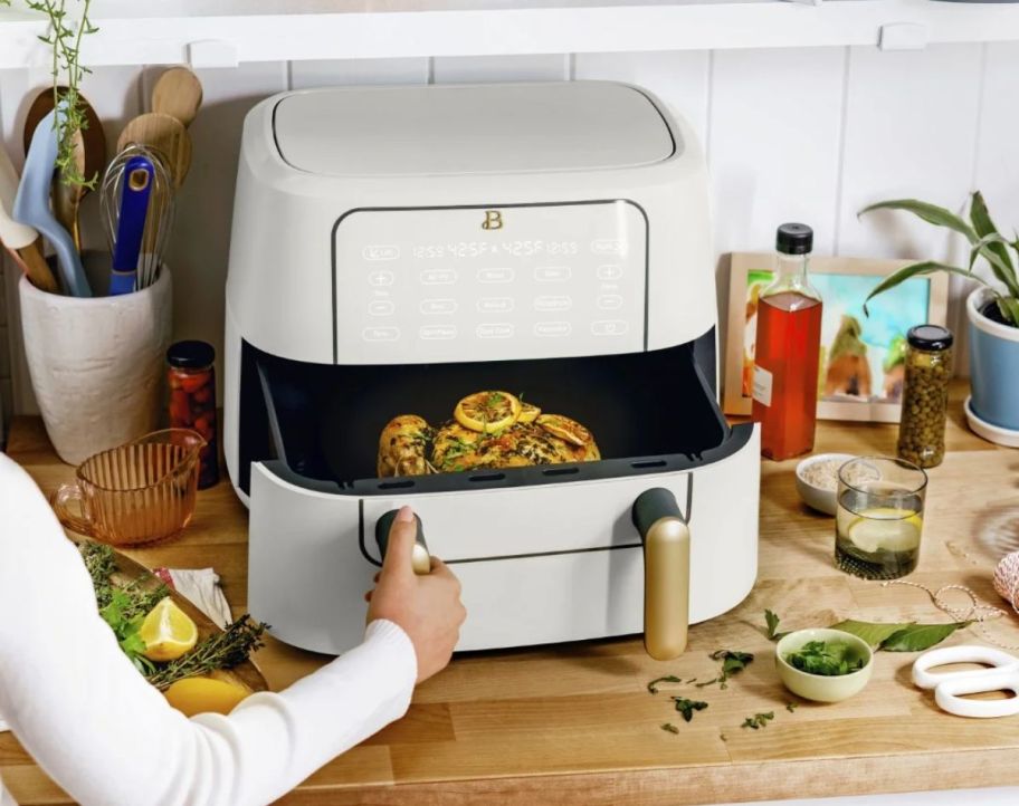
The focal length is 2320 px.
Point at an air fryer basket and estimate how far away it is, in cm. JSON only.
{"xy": [573, 387], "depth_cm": 185.1}
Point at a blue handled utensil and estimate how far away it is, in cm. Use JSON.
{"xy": [40, 204], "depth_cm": 187.7}
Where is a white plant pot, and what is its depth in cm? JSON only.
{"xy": [96, 363], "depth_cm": 191.1}
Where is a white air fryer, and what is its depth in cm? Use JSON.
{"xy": [462, 314], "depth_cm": 173.3}
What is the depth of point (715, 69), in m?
1.999
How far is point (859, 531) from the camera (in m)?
1.820
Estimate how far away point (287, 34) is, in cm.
176.5
